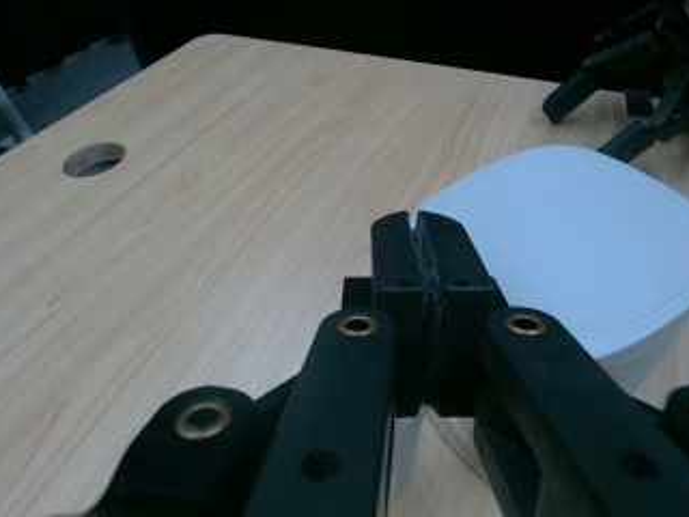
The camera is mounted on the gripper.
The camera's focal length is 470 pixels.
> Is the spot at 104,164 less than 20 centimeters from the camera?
No.
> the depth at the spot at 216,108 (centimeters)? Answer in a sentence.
The spot at 216,108 lies at roughly 44.5 centimeters from the camera.
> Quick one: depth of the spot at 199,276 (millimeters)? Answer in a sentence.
The spot at 199,276 has a depth from the camera of 301 millimeters.
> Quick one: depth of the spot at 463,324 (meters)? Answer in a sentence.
The spot at 463,324 appears at a camera distance of 0.082 meters.
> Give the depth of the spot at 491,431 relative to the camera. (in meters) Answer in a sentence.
The spot at 491,431 is at a depth of 0.079 meters.
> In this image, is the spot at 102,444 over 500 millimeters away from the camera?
No.
